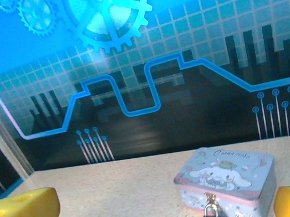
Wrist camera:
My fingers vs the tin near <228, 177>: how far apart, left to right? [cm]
12.4 cm right
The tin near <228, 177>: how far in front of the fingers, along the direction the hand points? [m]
0.253 m
